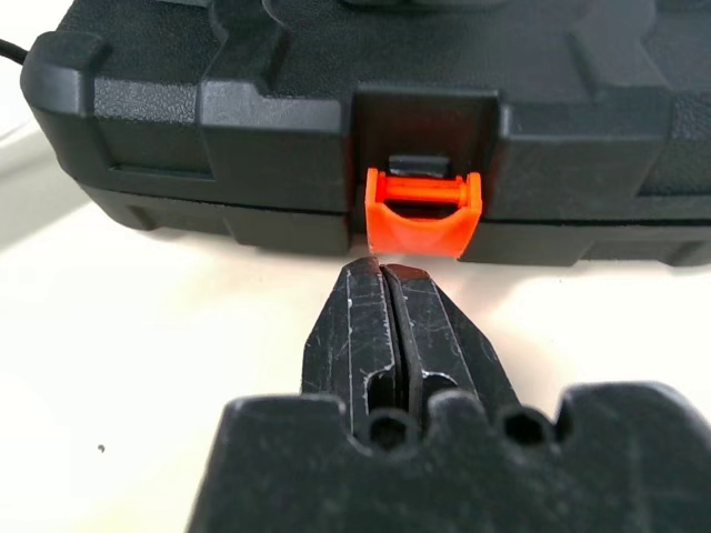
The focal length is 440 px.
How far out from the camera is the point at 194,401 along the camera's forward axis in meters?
0.122

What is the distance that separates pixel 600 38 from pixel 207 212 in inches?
4.52

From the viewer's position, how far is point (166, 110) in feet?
0.349

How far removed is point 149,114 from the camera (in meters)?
0.107

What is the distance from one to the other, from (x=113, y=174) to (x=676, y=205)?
14.9 centimetres

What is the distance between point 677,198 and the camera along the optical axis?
10.6cm

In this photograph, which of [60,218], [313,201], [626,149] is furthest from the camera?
[60,218]

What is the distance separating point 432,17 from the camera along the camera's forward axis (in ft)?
0.378

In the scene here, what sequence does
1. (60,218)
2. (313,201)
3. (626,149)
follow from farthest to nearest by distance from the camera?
(60,218)
(313,201)
(626,149)

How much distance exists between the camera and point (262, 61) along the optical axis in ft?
0.345

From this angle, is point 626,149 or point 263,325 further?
point 263,325

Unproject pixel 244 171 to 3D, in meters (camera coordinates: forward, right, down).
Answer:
(0.112, -0.027, -0.024)

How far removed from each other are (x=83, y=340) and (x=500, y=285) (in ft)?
0.428

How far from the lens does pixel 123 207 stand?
0.456ft

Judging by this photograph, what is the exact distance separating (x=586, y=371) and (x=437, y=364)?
8.0 cm

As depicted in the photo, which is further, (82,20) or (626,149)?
(82,20)

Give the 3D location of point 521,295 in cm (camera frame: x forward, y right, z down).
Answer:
(13.6, 5.3, 0.9)

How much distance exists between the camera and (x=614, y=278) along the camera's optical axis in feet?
0.462

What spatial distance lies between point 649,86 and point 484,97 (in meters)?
0.036

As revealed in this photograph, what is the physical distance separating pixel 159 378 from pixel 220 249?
47 mm

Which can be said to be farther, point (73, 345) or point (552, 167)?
point (73, 345)

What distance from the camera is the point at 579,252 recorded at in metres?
0.128

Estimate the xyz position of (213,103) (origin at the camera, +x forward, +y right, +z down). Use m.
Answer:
(0.102, -0.033, -0.038)
